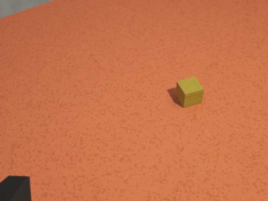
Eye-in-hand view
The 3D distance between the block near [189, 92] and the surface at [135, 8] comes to 27.6 cm.
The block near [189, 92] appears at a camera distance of 31.0 cm.
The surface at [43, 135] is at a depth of 30.8 cm.
